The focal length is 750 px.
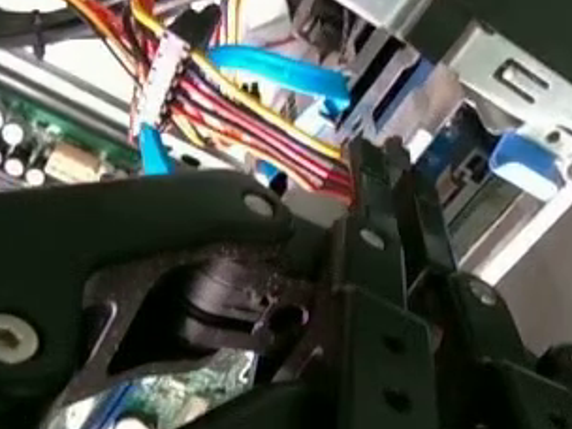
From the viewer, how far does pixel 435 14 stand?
0.475 feet

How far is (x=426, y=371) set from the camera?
0.09 metres

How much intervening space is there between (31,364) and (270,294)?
0.155 ft

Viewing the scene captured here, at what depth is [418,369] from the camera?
0.290 feet

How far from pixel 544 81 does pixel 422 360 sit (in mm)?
85

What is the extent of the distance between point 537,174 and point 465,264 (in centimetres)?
3.9

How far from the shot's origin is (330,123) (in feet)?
0.81

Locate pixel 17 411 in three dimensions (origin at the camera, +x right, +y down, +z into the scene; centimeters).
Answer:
(-2.4, 1.8, 6.8)

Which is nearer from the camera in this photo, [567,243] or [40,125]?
[567,243]

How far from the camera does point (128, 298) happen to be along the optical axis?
9.6 cm

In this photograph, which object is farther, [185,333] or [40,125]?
[40,125]

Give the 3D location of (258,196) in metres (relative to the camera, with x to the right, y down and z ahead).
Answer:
(-0.004, -0.003, 0.116)

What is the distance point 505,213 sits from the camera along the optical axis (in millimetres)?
190

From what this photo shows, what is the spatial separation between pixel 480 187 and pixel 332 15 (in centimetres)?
11.9

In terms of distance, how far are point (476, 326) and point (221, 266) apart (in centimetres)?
4.2

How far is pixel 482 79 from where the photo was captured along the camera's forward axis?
15.2 centimetres

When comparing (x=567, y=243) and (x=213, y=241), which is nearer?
(x=213, y=241)

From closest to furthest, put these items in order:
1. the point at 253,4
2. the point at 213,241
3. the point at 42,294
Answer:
the point at 42,294 < the point at 213,241 < the point at 253,4

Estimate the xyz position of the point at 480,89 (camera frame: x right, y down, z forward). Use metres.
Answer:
(0.041, -0.026, 0.154)

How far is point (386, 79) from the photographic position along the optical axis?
225 mm

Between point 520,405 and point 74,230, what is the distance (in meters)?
0.06

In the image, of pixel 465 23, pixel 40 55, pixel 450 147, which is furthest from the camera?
pixel 40 55

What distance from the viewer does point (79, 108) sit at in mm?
330
